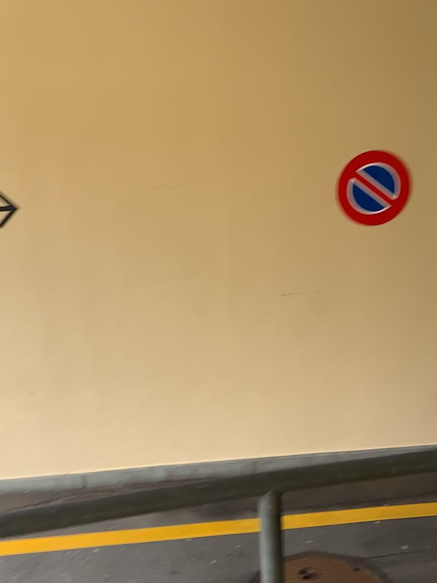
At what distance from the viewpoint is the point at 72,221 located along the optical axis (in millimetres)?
4730

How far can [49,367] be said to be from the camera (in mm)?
4954

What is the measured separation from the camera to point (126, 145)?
464 centimetres

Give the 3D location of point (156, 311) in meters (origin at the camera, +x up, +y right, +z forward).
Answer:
(-0.14, -0.43, 4.91)

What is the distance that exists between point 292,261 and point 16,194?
1907 mm

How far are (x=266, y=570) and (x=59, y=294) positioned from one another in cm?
370

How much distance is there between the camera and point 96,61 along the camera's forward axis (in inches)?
178

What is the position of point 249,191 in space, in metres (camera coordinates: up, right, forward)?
(0.67, 0.21, 4.76)

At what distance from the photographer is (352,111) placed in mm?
4683

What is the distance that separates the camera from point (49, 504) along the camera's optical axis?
1.16m

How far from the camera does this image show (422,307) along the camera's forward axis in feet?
16.4

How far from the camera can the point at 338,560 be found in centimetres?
409

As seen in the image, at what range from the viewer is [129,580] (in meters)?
4.03

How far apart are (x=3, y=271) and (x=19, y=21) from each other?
1.59 m

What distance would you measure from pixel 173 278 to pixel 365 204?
1398 mm

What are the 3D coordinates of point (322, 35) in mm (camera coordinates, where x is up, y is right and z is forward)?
(1627, 660, 4564)

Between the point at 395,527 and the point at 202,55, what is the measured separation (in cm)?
323

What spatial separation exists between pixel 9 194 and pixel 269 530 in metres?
3.82
